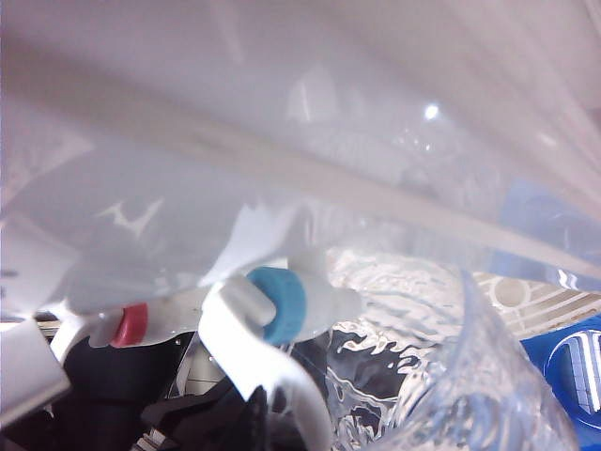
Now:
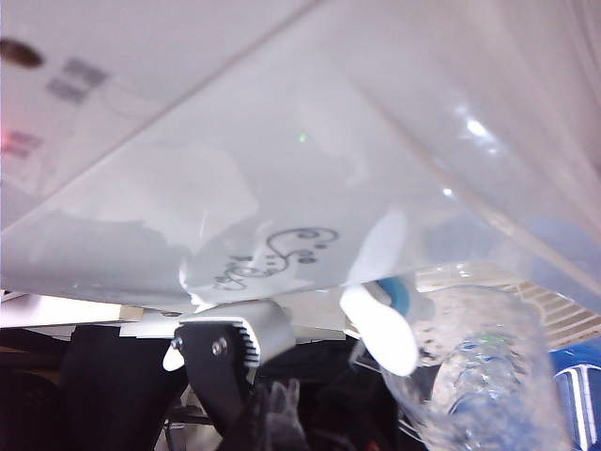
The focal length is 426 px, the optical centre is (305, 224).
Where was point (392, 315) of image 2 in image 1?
[246, 341]
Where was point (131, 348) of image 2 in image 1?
hidden
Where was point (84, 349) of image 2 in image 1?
hidden
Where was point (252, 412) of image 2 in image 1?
on the gripper
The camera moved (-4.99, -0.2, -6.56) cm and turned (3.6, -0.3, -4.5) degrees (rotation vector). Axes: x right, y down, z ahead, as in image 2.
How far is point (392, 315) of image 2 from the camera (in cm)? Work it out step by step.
Same point in image 1: (246, 341)
Lens distortion: small
Without the rotation = (246, 341) rotated by (-3.6, 0.3, 4.5) degrees = (237, 365)
Shift in x = 237 - 392 = -155 px
Pixels from centre = 237 - 305 = -68 px
Depth = (focal length * move right - pixels from centre * move ahead) / shift = (426 * (-4.99) - (-68) * (-6.56)) / (-155) = (-2125.74 - 446.08) / (-155) = -2571.82 / (-155) = 16.6 cm
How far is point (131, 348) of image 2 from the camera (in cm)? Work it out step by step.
Same point in image 1: hidden, so can't triangulate
Depth ≈ 99.1 cm
